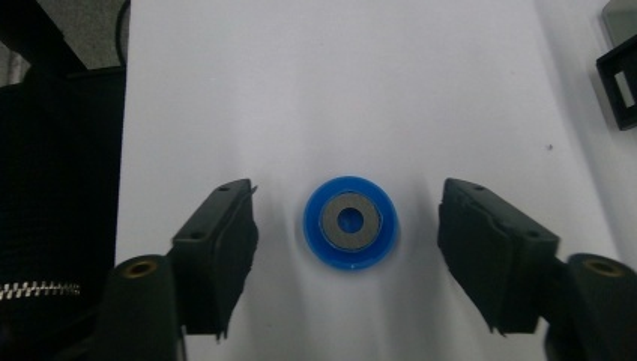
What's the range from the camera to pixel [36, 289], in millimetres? Pixel [36, 289] sits 123 millimetres from the camera.
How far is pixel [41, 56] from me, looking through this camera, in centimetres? Measured from the camera, pixel [41, 56] is 35.9 centimetres away.
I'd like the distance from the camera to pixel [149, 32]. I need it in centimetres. Relative to the camera, pixel [149, 32] sits at a depth of 12.9 centimetres.
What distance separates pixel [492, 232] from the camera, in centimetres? The distance between the lens and pixel [492, 232] is 6.7 centimetres.
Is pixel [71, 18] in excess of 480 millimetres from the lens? yes
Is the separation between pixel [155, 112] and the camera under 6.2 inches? yes
